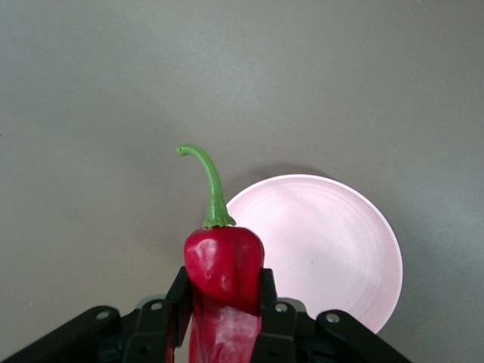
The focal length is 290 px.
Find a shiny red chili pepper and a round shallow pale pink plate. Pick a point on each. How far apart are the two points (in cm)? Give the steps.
Shiny red chili pepper: pixel (223, 268), depth ≈ 13.7 cm
Round shallow pale pink plate: pixel (332, 249), depth ≈ 31.0 cm
Offset in the image plane ≈ 10.7 cm
Depth offset = 31.0 − 13.7 = 17.3 cm
Straight-line distance = √(offset in the image plane² + depth offset²) = √(10.7² + 17.3²) = 20.3 cm
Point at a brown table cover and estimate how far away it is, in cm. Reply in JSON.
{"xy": [114, 113], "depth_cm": 34.0}
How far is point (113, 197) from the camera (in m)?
0.354
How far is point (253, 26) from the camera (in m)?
0.299
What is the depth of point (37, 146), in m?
0.364
